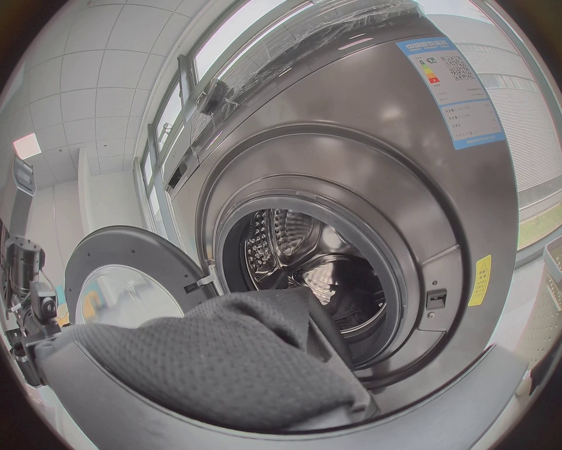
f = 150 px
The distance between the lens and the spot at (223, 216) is 243 mm.
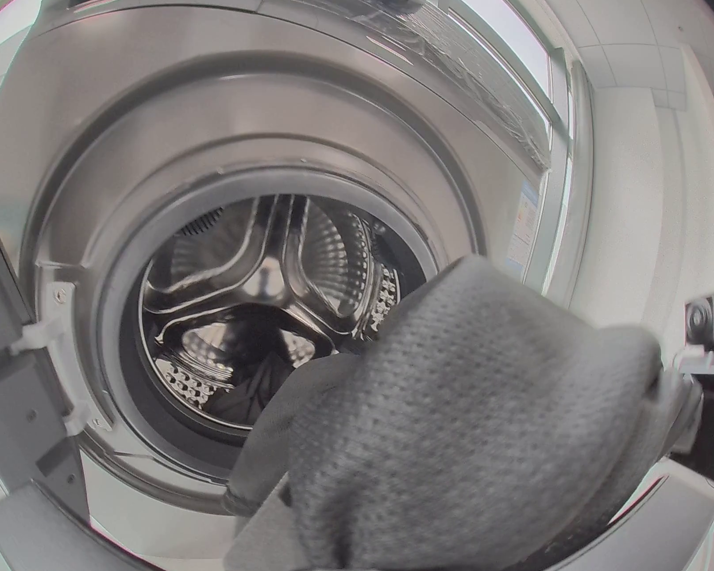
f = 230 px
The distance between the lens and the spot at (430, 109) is 153 mm.
